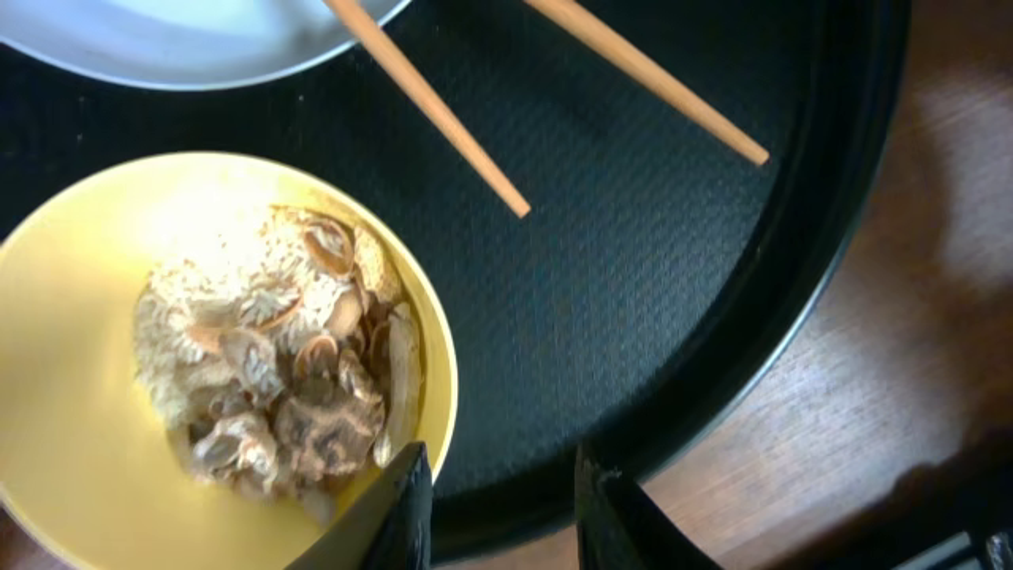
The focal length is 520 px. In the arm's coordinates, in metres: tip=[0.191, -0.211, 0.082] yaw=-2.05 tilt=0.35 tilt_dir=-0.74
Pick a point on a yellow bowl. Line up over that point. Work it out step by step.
Yellow bowl: at (100, 493)
Where the gripper would land: (480, 350)
Offset right in the image: about -0.111 m
Offset up in the image: about -0.033 m
Image right, in the arm's axes = (cos(yaw), sin(yaw)) = (cos(-2.05), sin(-2.05)) = (-0.461, -0.887)
Image up, in the arm's axes = (-sin(yaw), cos(yaw)) = (0.887, -0.461)
Move = offset right * image right + offset up * image up = -0.111 * (-0.461, -0.887) + (-0.033) * (0.887, -0.461) = (0.022, 0.114) m
Target = tip + move = (0.191, -0.211) + (0.022, 0.114) = (0.213, -0.097) m
Distance to move = sqrt(0.022^2 + 0.114^2) = 0.116 m
Lined up before the move (within 0.02 m)? 0.116 >= 0.02, so no
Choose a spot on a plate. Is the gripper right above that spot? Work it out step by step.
Plate: at (155, 45)
Where the gripper would land: (480, 350)
Offset right in the image: about -0.101 m
Offset up in the image: about 0.100 m
Image right, in the arm's axes = (cos(yaw), sin(yaw)) = (cos(-2.05), sin(-2.05)) = (-0.461, -0.887)
Image up, in the arm's axes = (-sin(yaw), cos(yaw)) = (0.887, -0.461)
Move = offset right * image right + offset up * image up = -0.101 * (-0.461, -0.887) + 0.100 * (0.887, -0.461) = (0.135, 0.043) m
Target = tip + move = (0.191, -0.211) + (0.135, 0.043) = (0.326, -0.168) m
Distance to move = sqrt(0.135^2 + 0.043^2) = 0.142 m
Lined up (within 0.02 m)? 0.142 >= 0.02, so no
